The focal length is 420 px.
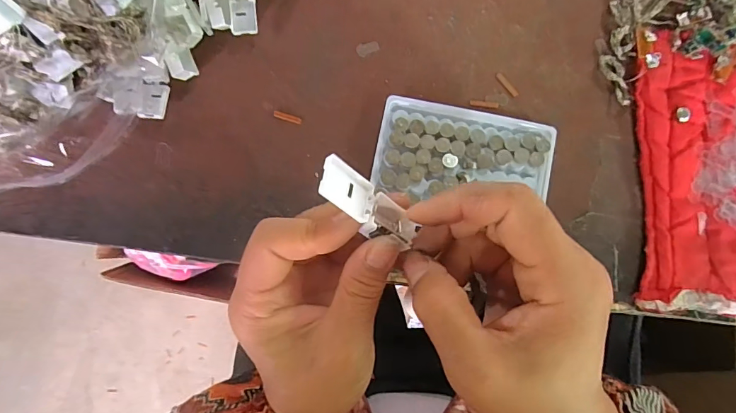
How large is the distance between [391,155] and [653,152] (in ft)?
0.646

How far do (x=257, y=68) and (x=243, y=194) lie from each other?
0.101m

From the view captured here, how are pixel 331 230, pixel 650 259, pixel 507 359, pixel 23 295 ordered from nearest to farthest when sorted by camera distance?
pixel 507 359 → pixel 331 230 → pixel 650 259 → pixel 23 295

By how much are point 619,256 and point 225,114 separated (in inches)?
12.53

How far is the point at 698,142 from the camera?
31.6cm

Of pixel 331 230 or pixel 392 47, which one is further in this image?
pixel 392 47

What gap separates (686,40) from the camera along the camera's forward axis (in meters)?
0.322

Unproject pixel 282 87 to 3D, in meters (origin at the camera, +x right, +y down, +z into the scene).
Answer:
(-0.068, -0.094, 0.333)

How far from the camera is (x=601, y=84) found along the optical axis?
0.330 meters

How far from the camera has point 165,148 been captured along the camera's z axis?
326mm

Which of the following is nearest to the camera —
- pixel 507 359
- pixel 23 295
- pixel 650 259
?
pixel 507 359

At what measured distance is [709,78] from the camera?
0.322 meters

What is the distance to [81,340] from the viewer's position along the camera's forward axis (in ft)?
3.285

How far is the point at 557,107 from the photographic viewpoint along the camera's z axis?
32.9cm

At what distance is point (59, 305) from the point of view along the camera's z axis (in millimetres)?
1024

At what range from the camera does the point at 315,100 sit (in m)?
0.333

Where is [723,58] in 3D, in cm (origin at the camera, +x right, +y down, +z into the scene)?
(26.4, -11.0, 31.4)

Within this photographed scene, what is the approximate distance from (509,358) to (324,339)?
0.081 m

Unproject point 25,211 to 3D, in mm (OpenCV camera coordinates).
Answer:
(-264, 4, 325)

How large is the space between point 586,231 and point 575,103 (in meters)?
0.100

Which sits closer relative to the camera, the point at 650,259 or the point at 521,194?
the point at 521,194

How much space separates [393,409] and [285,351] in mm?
192
